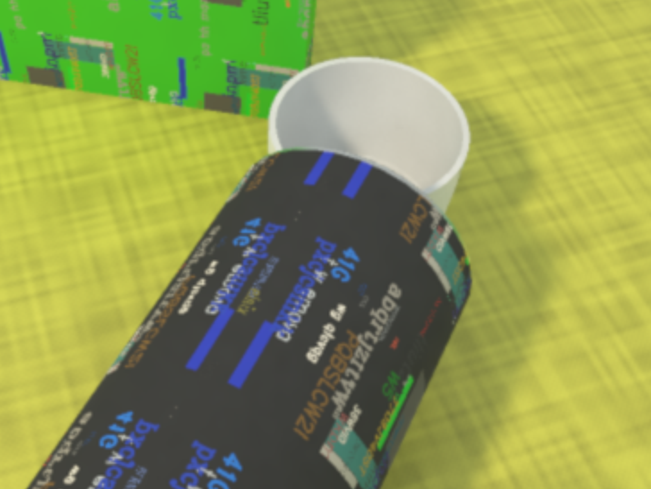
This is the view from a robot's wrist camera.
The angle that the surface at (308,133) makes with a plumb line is 5°.
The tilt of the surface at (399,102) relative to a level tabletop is 87°.
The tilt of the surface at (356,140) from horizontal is 84°.
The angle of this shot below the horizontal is 52°.
